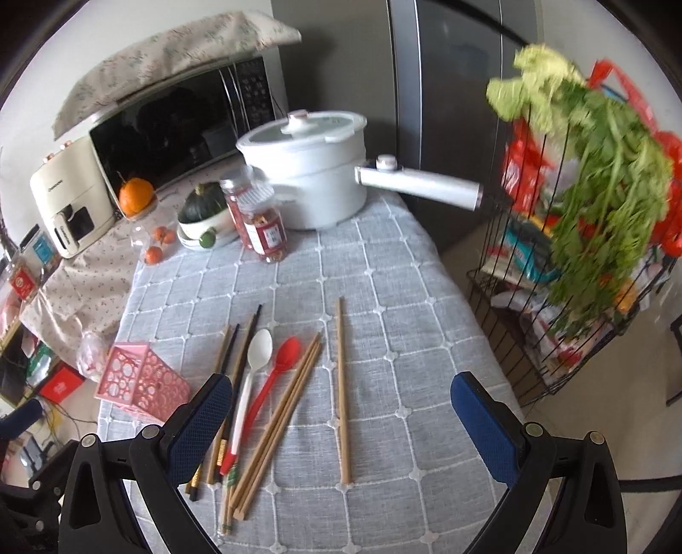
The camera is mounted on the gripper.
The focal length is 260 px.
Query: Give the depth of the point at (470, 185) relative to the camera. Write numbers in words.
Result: Thirty-four centimetres.
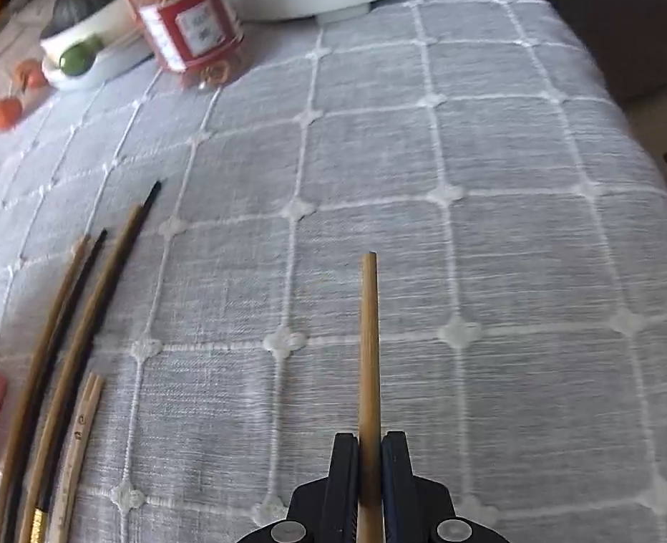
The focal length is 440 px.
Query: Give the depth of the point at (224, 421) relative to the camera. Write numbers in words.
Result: Seventeen centimetres.
